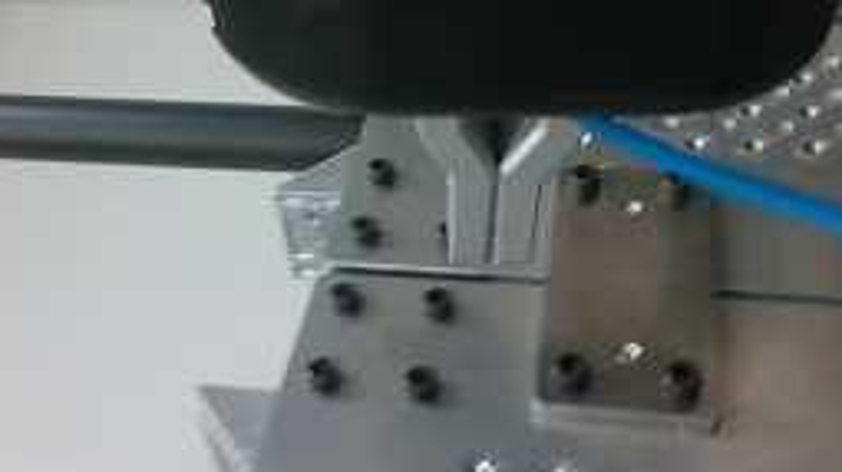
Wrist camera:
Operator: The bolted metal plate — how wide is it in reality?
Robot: Roughly 1.9 in
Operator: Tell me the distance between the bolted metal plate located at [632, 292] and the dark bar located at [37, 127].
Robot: Roughly 11.2 in
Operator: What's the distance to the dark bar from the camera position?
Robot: Roughly 17.8 in
